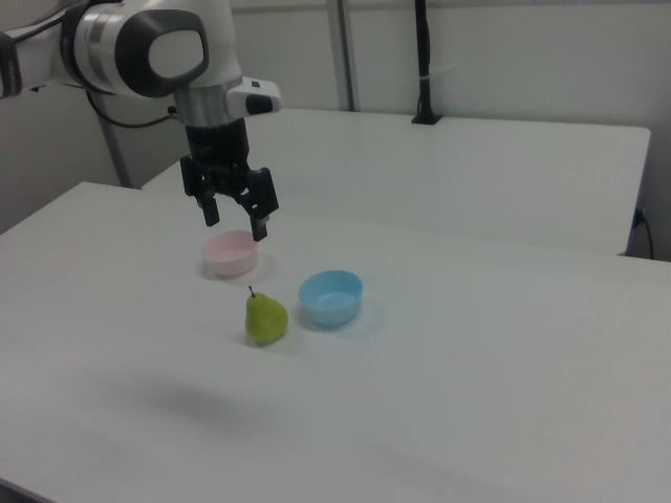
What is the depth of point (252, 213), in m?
0.835
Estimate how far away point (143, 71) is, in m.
0.659
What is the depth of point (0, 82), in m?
0.654
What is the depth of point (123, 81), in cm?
66.4
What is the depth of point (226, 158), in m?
0.802
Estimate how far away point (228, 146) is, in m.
0.796
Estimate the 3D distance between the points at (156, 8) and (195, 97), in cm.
11.3
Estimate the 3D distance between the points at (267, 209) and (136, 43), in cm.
26.4
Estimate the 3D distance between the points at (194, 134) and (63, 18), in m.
0.190
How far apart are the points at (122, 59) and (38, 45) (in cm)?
11.1
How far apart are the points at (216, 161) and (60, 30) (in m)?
0.225
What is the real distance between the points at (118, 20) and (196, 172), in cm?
25.9
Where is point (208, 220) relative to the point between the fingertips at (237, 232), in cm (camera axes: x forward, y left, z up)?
1.1, 4.3, 1.7
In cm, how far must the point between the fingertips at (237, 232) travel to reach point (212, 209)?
5.1
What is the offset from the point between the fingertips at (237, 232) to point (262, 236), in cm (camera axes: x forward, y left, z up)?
-4.0, -4.0, -0.7
